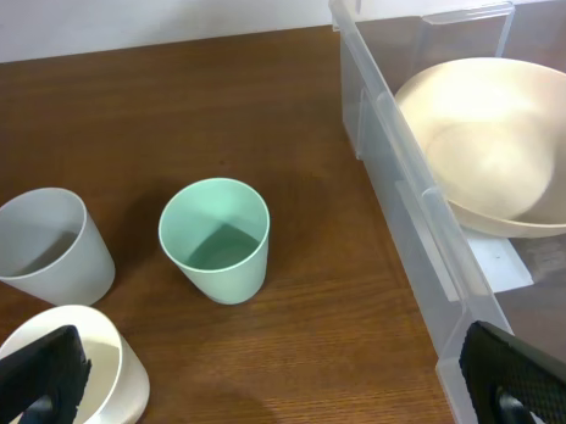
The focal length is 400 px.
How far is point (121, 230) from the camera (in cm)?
37.6
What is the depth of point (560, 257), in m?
0.328
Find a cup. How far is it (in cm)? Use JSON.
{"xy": [39, 251], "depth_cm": 32.8}
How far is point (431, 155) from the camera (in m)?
0.399
